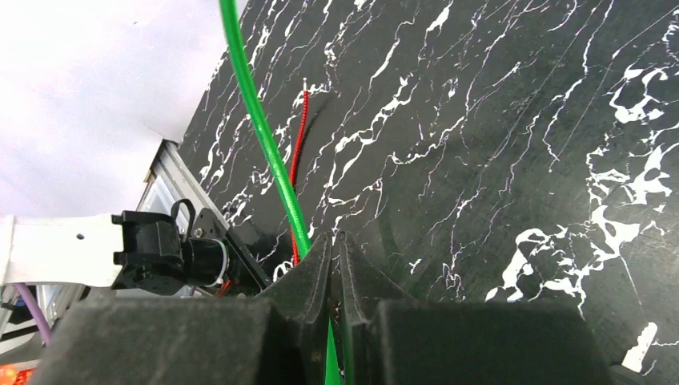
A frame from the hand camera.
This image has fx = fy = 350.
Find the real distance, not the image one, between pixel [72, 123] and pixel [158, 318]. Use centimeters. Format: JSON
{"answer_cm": 70.5}
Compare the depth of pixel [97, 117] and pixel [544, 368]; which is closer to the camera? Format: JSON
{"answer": "pixel [544, 368]"}
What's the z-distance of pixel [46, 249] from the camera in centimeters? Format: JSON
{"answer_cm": 33.0}
